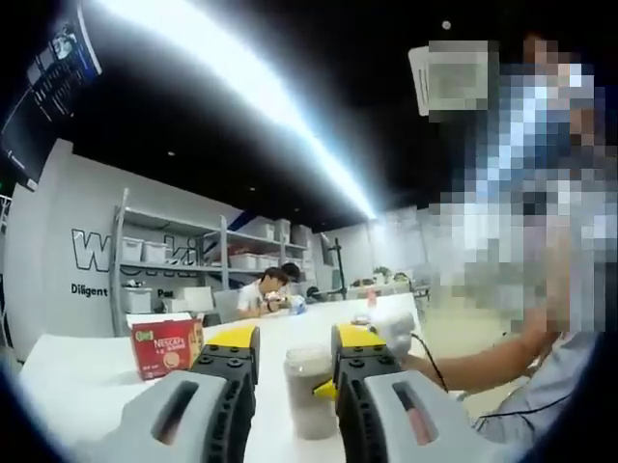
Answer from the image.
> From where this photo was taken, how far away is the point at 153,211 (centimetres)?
232.2
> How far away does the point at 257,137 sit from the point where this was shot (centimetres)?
224.8
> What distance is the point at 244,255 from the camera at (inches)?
124.9
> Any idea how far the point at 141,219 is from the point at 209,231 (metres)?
1.084
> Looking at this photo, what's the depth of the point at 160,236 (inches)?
93.6
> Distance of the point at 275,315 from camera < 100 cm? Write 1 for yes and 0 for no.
0
